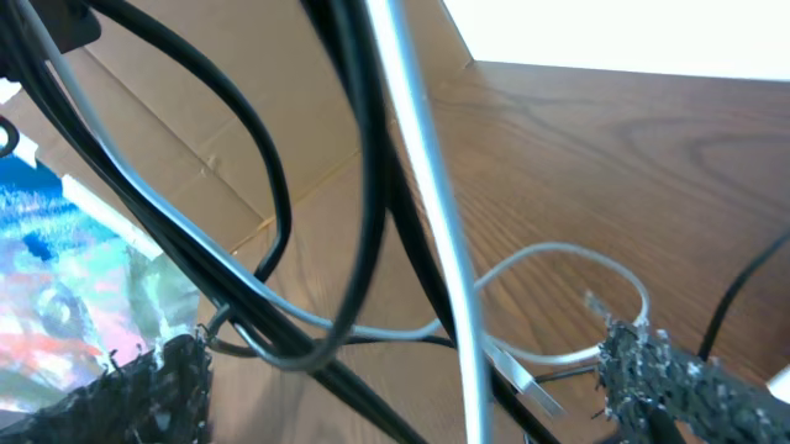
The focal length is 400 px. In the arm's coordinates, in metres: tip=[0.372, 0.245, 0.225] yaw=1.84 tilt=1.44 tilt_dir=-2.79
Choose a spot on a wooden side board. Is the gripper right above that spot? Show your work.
Wooden side board: pixel (626, 164)
Where the gripper would land: below the image
Gap right in the image: about 0.152 m
Gap up in the image: about 0.321 m
Image right, in the arm's axes = (cos(yaw), sin(yaw)) = (cos(1.84), sin(1.84)) = (-0.266, 0.964)
Image up, in the arm's axes = (-sin(yaw), cos(yaw)) = (-0.964, -0.266)
Move = gap right * image right + gap up * image up = 0.152 * (-0.266, 0.964) + 0.321 * (-0.964, -0.266) = (-0.350, 0.061) m
Target = tip + move = (0.372, 0.245) + (-0.350, 0.061) = (0.022, 0.306) m
Distance to move = sqrt((-0.350)^2 + 0.061^2) = 0.355 m
Lined up (within 0.02 m)? 0.355 >= 0.02, so no
